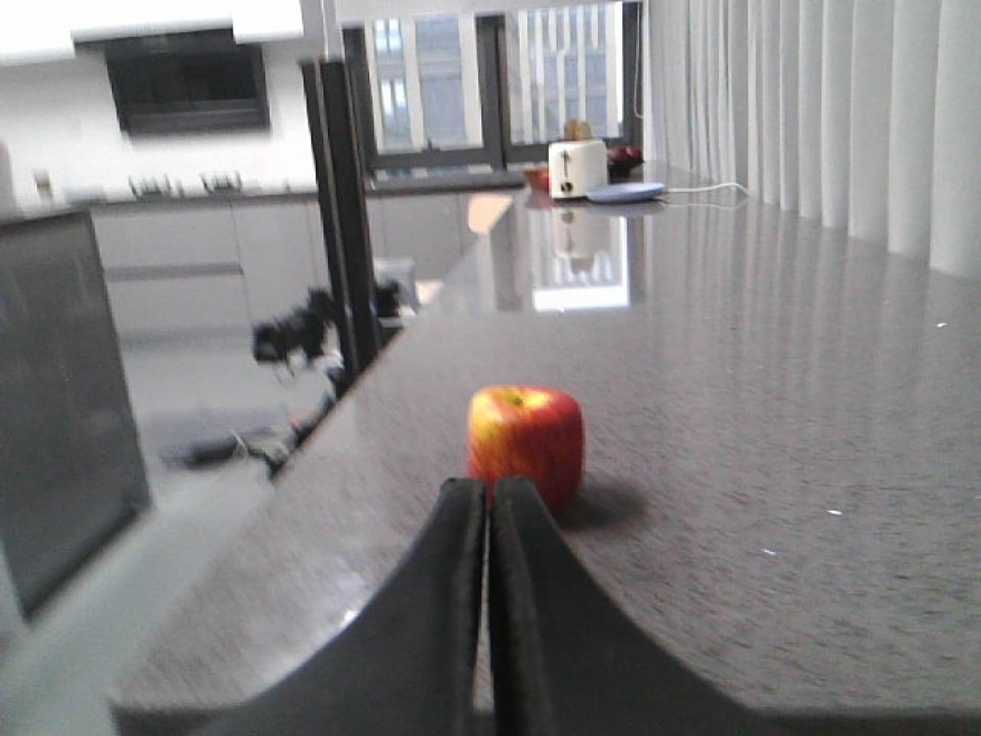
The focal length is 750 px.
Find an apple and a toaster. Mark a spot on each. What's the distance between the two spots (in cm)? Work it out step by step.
Apple: pixel (524, 439), depth ≈ 39.0 cm
Toaster: pixel (578, 167), depth ≈ 224.6 cm
Gap across the image ≈ 62.4 cm
Depth gap = 224.6 − 39.0 = 185.6 cm
Straight-line distance = √(gap across the image² + depth gap²) = √(62.4² + 185.6²) = 195.8 cm
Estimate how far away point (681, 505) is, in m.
0.42
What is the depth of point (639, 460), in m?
0.48
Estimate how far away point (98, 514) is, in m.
2.24
